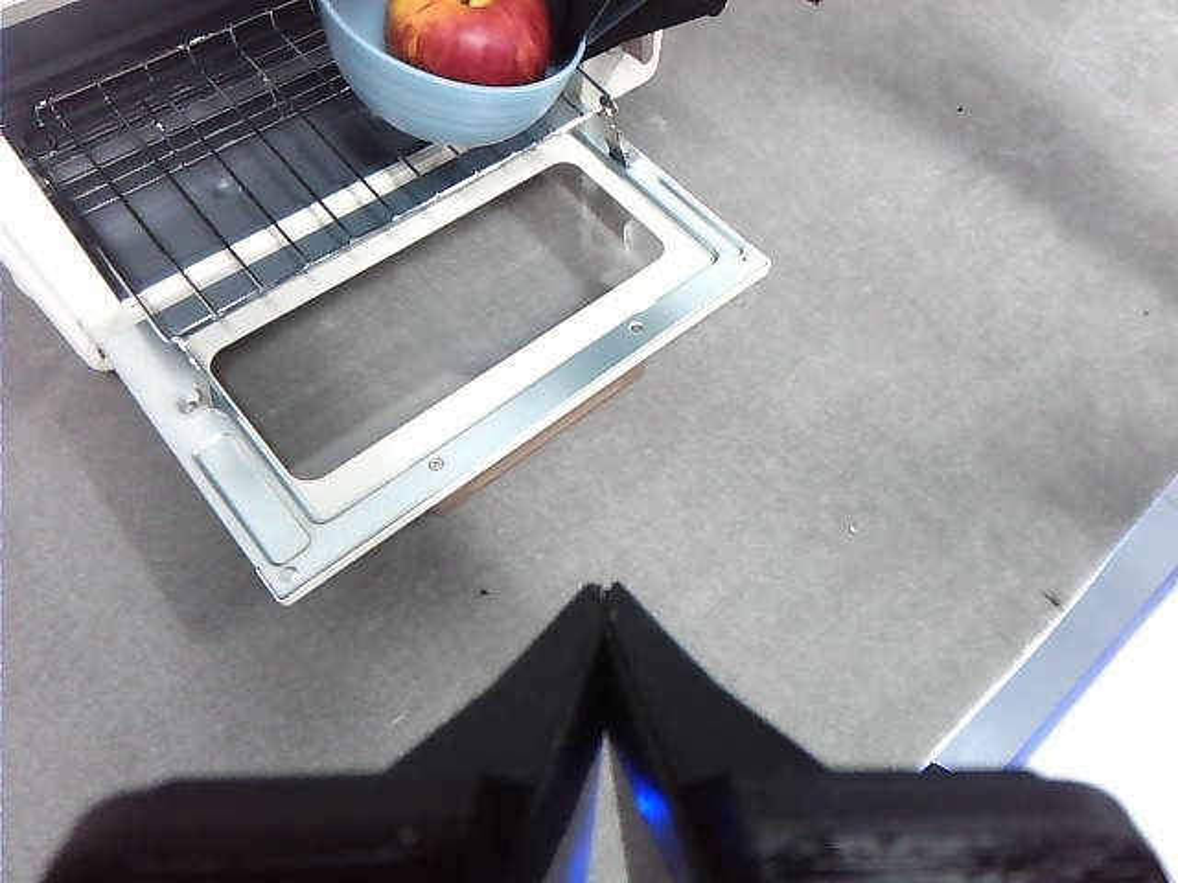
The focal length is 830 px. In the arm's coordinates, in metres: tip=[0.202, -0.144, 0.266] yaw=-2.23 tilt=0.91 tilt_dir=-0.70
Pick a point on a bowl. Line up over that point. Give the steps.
Bowl: at (451, 102)
Going straight down, the gripper lands at: (578, 846)
Gap right in the image ≈ -0.059 m
Gap up in the image ≈ 0.274 m
Image right, in the arm's axes = (cos(yaw), sin(yaw)) = (cos(-2.23), sin(-2.23)) = (-0.612, -0.790)
Image up, in the arm's axes = (-sin(yaw), cos(yaw)) = (0.790, -0.612)
Move = gap right · image right + gap up · image up = -0.059 · (-0.612, -0.790) + 0.274 · (0.790, -0.612) = (0.253, -0.121) m
Target = tip + move = (0.202, -0.144) + (0.253, -0.121) = (0.455, -0.265) m
Distance to move = √(0.253² + (-0.121)²) = 0.280 m
Lined up before moving (within 0.02 m)? 0.280 ≥ 0.02, so no
